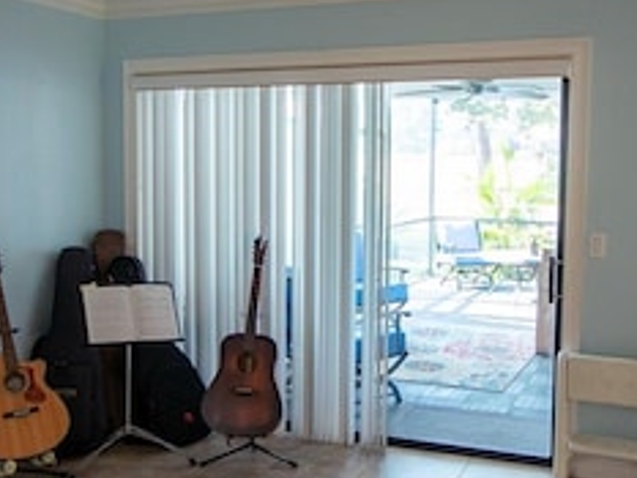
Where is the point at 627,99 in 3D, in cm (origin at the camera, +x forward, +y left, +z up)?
(346, -138, 62)

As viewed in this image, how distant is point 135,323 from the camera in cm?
404

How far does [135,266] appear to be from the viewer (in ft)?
14.0

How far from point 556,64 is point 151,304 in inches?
90.5

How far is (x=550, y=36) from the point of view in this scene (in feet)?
11.6

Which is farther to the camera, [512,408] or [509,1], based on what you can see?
[512,408]

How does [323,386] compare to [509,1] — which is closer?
[509,1]

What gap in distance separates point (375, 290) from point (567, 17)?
65.1 inches

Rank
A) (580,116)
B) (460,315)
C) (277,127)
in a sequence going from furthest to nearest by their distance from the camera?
(460,315), (277,127), (580,116)

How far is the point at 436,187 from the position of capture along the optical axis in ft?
26.3

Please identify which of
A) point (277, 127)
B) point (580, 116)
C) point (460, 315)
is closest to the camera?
point (580, 116)

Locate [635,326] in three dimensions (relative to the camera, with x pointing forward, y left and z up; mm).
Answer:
(3547, -1452, -397)

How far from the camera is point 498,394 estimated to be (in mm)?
5127

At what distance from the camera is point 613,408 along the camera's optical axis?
3.63 m

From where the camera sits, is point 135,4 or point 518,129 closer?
point 135,4

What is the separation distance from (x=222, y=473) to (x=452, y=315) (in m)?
3.97

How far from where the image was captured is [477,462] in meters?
3.96

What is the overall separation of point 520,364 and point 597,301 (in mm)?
2343

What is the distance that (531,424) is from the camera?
4546 mm

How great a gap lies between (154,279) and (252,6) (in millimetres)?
1595

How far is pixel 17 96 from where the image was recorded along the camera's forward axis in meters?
4.02

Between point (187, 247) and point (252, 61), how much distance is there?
1.09 m

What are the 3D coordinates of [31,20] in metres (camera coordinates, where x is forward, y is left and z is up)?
(4.08, 1.44, 1.11)
